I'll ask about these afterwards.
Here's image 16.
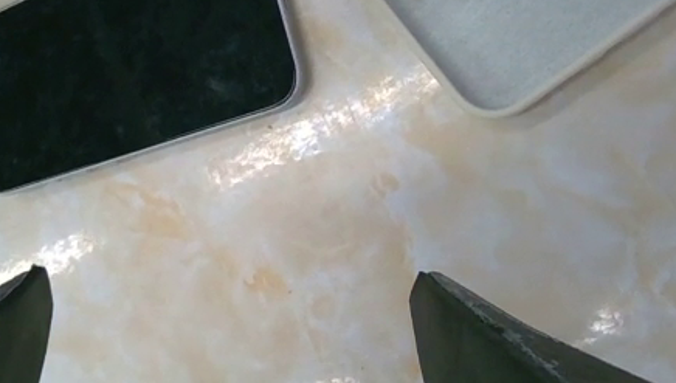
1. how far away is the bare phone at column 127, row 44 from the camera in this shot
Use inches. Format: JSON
{"value_in": 9.4}
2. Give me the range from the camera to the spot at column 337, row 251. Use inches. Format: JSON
{"value_in": 9.3}
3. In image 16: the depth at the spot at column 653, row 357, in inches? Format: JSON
{"value_in": 8.3}
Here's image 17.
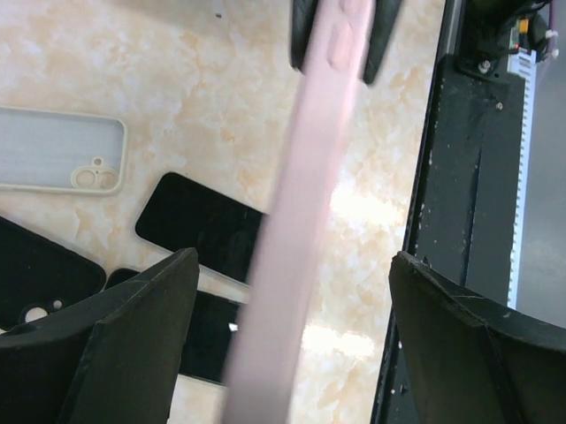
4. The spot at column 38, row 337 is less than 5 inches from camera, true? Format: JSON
{"value": true}
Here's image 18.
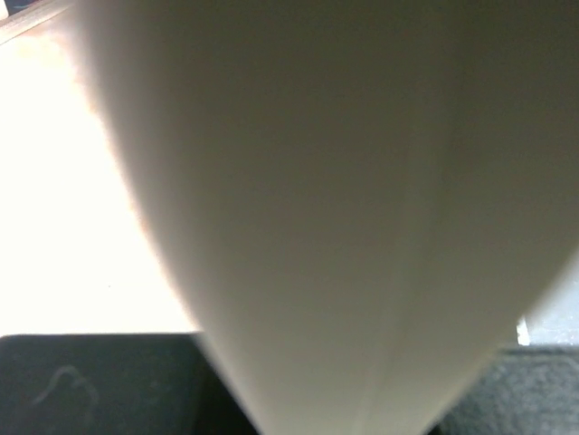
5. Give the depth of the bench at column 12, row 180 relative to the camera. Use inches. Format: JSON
{"value_in": 13.2}
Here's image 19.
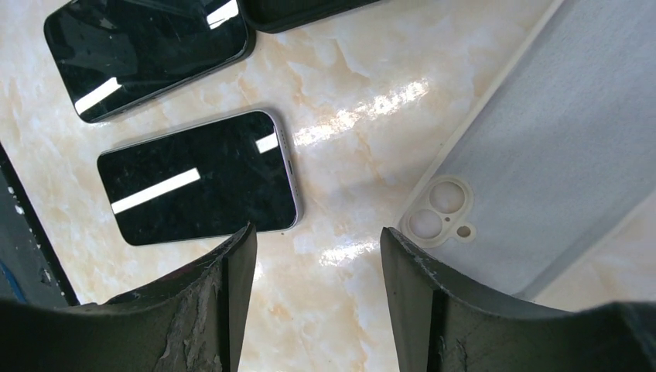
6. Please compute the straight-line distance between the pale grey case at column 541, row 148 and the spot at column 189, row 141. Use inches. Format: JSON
{"value_in": 7.4}
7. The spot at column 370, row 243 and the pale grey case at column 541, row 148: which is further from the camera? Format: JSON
{"value": "spot at column 370, row 243"}
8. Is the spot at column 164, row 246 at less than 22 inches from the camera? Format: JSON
{"value": true}
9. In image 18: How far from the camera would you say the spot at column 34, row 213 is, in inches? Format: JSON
{"value_in": 13.0}
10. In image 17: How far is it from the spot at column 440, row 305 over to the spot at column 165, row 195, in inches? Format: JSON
{"value_in": 12.0}
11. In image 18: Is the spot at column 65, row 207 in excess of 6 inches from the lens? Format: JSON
{"value": true}
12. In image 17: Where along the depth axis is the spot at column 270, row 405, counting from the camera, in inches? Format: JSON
{"value_in": 2.6}
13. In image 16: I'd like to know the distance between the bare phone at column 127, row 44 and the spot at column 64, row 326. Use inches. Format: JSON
{"value_in": 4.9}
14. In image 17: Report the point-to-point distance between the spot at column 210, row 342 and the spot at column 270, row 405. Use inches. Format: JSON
{"value_in": 11.4}
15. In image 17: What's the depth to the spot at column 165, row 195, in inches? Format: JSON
{"value_in": 14.0}
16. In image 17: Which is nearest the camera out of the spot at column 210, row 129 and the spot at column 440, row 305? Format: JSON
{"value": "spot at column 440, row 305"}
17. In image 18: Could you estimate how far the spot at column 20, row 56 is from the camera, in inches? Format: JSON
{"value_in": 14.4}
